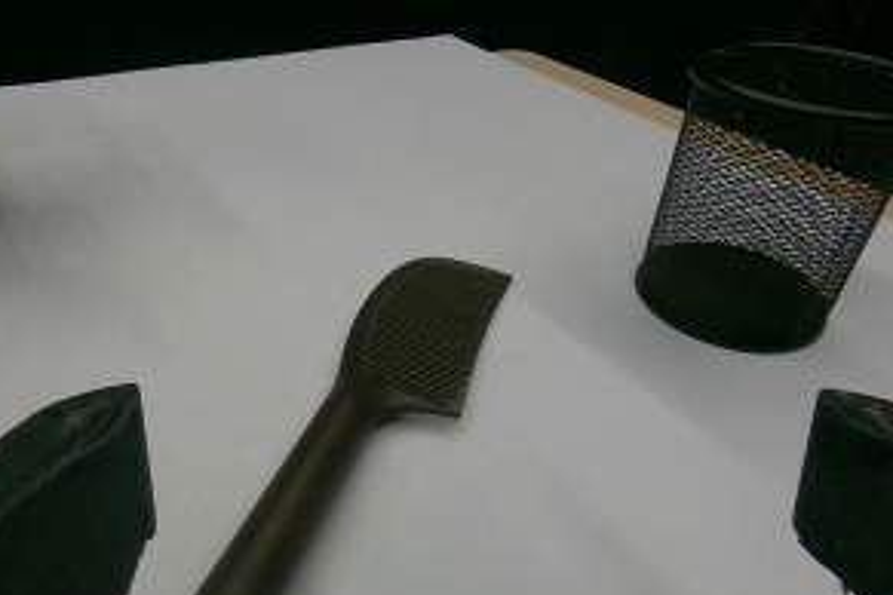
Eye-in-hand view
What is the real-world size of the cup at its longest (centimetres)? 12.3 centimeters, roughly.
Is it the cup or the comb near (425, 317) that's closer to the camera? The cup.
